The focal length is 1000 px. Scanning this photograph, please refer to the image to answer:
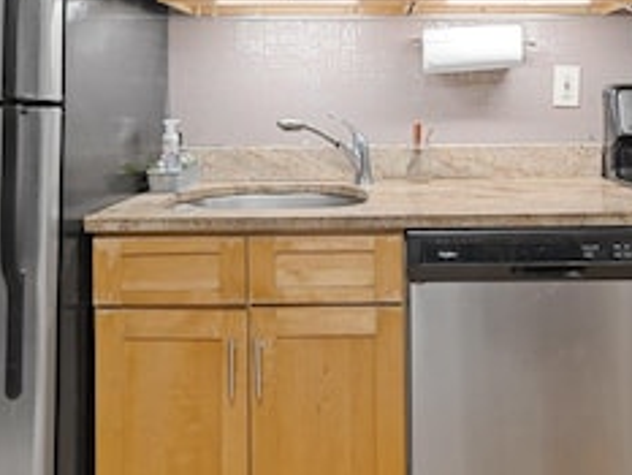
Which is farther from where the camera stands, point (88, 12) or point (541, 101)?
point (541, 101)

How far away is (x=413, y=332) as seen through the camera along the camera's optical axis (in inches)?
87.8

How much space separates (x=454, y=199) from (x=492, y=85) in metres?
0.59

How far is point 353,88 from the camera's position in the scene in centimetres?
290

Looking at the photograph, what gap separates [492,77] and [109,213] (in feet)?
3.99

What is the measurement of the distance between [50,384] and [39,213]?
346mm

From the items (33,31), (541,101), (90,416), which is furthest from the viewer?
(541,101)

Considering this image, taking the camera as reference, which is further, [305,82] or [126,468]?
[305,82]

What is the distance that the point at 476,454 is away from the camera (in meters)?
2.26

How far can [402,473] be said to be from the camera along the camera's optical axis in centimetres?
228

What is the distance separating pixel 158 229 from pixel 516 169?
1.15 metres

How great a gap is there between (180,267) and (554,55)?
4.29 ft

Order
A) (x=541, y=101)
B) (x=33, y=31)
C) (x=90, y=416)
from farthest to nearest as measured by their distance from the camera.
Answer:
(x=541, y=101), (x=90, y=416), (x=33, y=31)

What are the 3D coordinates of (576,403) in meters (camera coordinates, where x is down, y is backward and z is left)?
(0.35, -2.23, -0.57)

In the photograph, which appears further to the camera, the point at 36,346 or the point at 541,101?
the point at 541,101

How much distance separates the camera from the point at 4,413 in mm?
2057

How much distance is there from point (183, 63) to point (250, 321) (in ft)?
3.26

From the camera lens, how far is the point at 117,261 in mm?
2237

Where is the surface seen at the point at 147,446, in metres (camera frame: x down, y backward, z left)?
(0.45, -2.29, 0.36)

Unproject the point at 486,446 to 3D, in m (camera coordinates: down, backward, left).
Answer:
(0.45, -2.25, -0.38)

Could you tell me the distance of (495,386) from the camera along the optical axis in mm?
2232

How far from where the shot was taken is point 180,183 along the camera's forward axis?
9.14ft

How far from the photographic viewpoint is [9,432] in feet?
6.77
